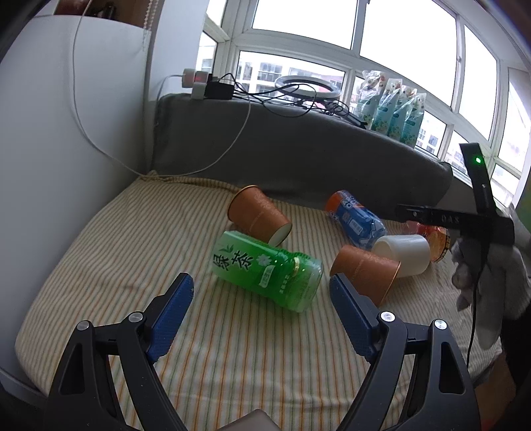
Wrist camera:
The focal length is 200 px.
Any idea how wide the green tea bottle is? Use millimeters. 52
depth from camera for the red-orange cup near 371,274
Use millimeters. 211
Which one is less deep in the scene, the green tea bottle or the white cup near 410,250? green tea bottle
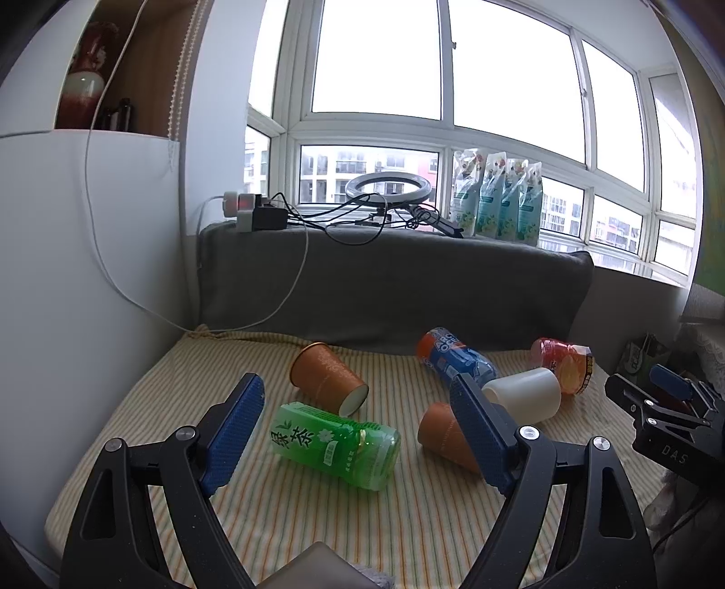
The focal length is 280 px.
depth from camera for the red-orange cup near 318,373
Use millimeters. 315
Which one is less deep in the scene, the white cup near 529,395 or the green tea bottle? green tea bottle
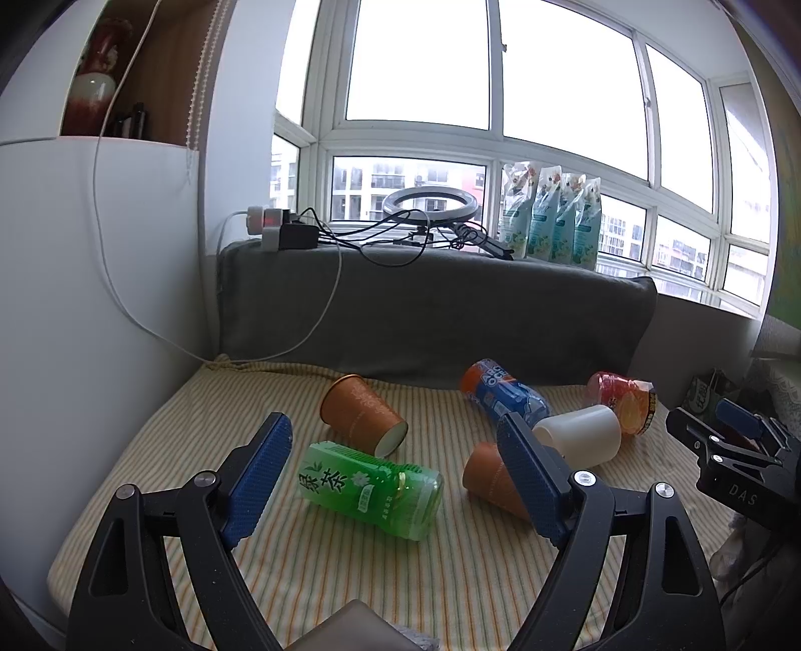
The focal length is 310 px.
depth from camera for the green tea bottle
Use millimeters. 213
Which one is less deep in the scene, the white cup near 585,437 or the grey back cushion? white cup
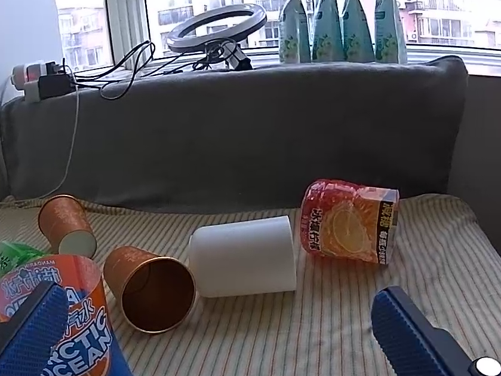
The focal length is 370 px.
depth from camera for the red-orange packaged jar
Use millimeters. 334
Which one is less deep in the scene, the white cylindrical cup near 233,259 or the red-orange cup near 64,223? white cylindrical cup
